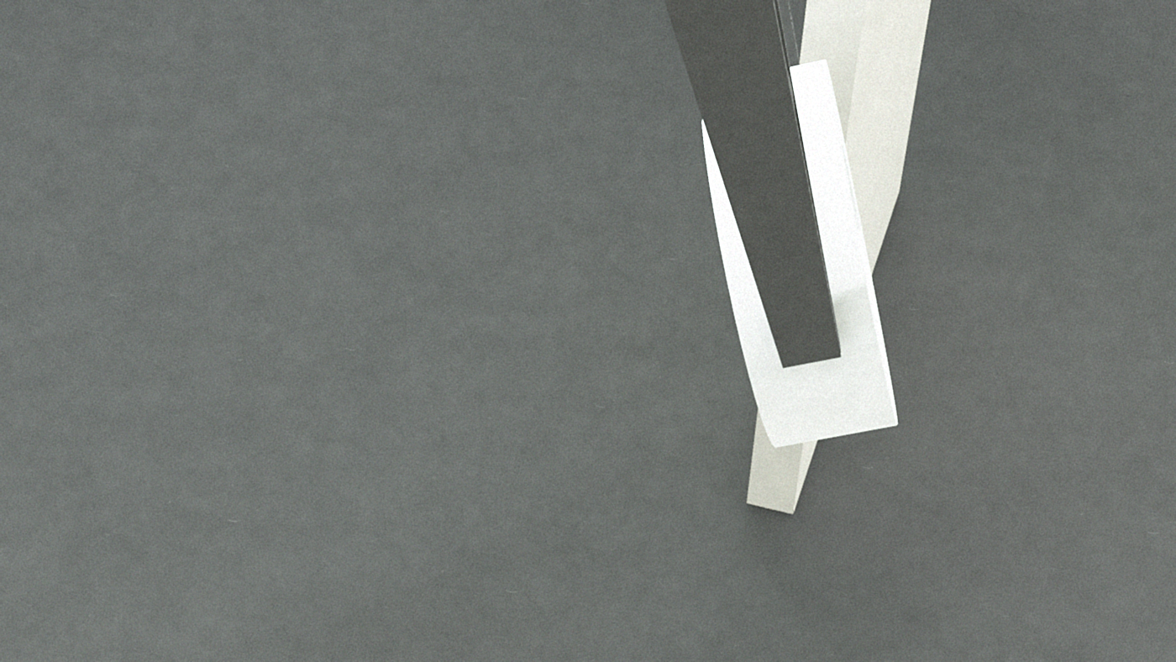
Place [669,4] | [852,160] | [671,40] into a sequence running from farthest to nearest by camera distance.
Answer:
[671,40] → [852,160] → [669,4]

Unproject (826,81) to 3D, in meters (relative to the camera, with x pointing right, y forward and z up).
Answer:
(0.035, 0.269, 0.037)

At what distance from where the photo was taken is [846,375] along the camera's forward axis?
26.4 centimetres

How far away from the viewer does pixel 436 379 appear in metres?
1.889

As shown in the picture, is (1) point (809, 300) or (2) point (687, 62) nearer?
(2) point (687, 62)

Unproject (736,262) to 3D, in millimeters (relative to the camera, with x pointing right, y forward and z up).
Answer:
(21, 259, 10)

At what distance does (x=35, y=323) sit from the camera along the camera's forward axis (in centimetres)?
193.9

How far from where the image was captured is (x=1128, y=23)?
2561 mm

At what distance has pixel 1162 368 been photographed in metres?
1.946

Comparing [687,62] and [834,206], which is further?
[834,206]

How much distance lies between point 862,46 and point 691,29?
4.167 ft

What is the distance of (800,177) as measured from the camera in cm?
23.3

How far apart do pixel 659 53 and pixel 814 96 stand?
2.208 m

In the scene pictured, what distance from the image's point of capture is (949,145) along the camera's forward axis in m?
2.288

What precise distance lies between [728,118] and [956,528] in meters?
1.565

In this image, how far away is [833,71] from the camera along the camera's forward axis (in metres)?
1.455

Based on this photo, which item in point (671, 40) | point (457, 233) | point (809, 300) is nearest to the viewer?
point (809, 300)

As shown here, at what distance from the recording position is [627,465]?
5.885ft

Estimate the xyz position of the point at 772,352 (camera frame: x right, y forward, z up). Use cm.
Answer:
(2.6, 26.2, -0.3)

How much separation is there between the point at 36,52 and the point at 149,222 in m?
0.439

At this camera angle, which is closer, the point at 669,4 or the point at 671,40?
the point at 669,4

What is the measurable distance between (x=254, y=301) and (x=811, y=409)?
1.759 metres

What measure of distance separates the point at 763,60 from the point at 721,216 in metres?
0.043
